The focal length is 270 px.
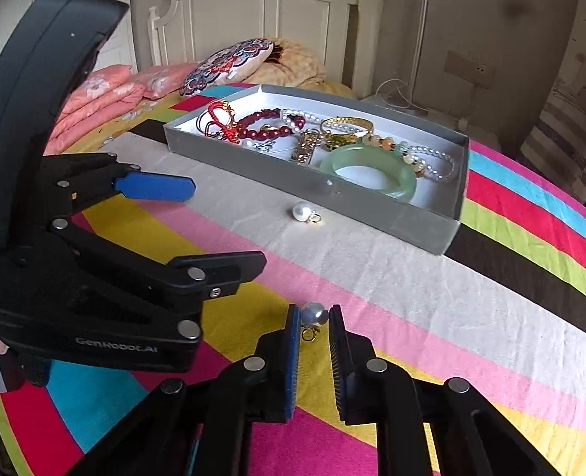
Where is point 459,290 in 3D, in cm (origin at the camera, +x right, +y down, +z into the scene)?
(10.5, 3.3, 14.3)

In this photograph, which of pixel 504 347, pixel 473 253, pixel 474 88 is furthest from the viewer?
pixel 474 88

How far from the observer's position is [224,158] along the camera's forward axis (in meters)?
0.22

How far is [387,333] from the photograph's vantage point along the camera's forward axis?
0.421ft

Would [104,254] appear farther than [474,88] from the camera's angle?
No

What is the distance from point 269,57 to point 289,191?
3.096 feet

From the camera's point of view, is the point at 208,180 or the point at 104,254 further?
the point at 208,180

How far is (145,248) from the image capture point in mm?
173

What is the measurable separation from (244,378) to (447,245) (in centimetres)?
14.6

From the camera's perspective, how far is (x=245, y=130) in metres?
0.27

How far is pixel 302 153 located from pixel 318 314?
6.47 inches

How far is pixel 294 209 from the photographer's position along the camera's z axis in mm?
184

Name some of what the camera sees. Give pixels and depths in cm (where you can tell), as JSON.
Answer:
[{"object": "green bangle", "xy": [370, 170]}, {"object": "grey jewelry box", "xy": [422, 227], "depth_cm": 15.4}]

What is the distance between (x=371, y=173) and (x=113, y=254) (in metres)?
0.20

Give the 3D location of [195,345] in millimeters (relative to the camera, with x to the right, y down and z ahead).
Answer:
(-31, 33, 75)

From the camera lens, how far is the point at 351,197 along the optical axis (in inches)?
6.81

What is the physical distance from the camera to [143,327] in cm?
7.0

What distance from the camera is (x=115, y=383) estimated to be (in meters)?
0.11
